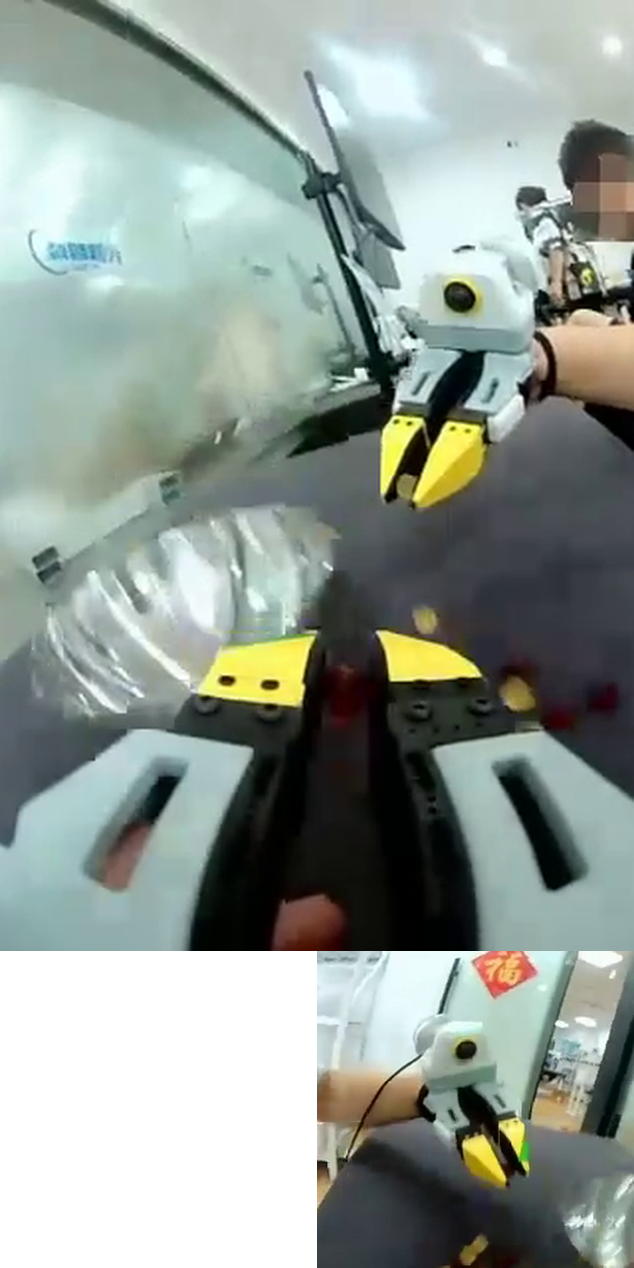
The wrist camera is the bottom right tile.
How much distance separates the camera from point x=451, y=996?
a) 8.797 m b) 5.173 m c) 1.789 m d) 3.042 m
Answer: c
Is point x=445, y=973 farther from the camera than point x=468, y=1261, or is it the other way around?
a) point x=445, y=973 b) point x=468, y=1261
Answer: a
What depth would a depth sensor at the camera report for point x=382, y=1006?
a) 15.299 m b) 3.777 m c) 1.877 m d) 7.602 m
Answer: c
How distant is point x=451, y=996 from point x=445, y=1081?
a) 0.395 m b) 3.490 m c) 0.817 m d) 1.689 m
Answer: d
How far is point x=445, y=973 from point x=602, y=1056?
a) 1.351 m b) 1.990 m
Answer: a
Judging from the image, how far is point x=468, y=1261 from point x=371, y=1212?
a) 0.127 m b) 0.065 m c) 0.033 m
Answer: a
